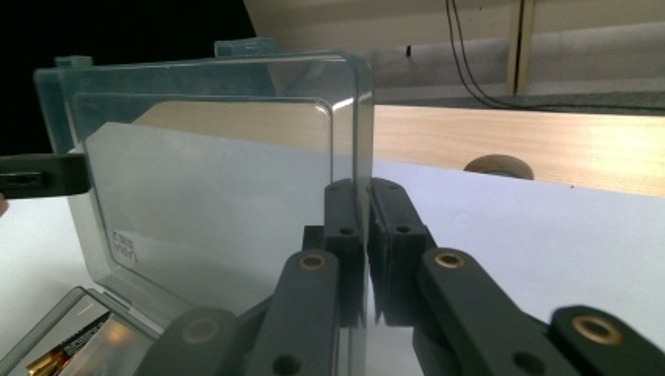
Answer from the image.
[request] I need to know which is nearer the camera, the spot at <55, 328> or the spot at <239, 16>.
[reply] The spot at <55, 328>.
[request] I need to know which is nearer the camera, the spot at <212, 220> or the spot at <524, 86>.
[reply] The spot at <212, 220>.
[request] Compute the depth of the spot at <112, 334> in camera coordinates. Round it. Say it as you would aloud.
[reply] Eighteen centimetres.
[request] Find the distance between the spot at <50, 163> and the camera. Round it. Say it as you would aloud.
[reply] Nineteen centimetres.
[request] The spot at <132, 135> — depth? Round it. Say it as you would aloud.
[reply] Eighteen centimetres.
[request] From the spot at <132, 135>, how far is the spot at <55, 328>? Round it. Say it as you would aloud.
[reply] Thirteen centimetres.
